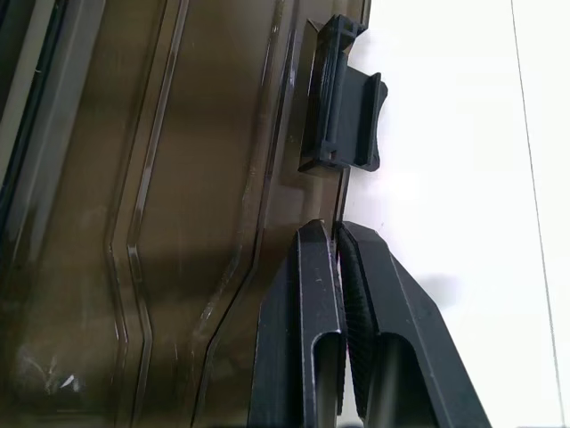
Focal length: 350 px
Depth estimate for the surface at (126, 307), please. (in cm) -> 8.5 cm.
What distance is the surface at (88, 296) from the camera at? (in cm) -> Close to 8.3 cm.
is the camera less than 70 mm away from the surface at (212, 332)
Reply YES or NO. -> NO
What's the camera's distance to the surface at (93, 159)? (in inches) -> Close to 3.4 in.
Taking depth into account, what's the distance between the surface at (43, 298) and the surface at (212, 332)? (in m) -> I get 0.040 m.
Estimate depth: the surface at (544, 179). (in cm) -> 16.7 cm or so.
